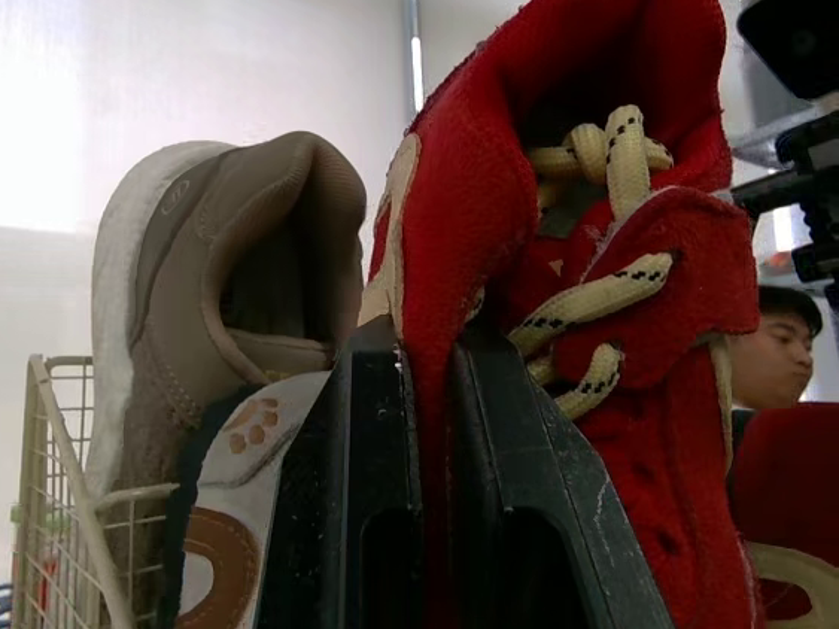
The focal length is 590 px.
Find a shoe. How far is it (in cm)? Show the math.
Pixel: (619, 288)
Opposite edges: (364, 297), (754, 293)
Size in pixels = √((754 - 364)² + (297 - 293)²) = 390 px
Real size ≈ 6.0 cm
Depth = focal length · real size / size in pixels = 590 · 6.0 / 390 = 9.1 cm
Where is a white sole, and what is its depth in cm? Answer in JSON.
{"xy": [131, 206], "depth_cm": 21.8}
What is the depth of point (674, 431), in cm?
8.7
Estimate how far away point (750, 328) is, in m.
0.09
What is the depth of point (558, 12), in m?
0.09
